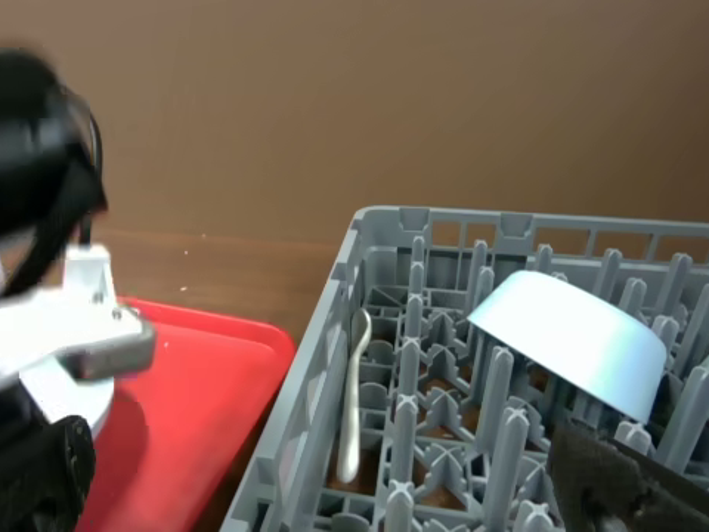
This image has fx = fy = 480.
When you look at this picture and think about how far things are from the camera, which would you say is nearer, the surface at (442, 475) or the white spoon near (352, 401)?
That's the surface at (442, 475).
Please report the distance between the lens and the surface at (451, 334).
Approximately 40.9 centimetres.
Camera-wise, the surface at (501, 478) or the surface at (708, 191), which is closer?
The surface at (501, 478) is in front.
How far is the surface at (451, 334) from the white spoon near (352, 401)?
Straight line: 11.8 centimetres.
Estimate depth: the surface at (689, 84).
Maybe 51.6 centimetres.
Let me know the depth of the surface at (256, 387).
It's 38.0 centimetres away.
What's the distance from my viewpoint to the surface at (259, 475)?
Roughly 19.7 centimetres.
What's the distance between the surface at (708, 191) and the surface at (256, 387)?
They're about 53.8 centimetres apart.
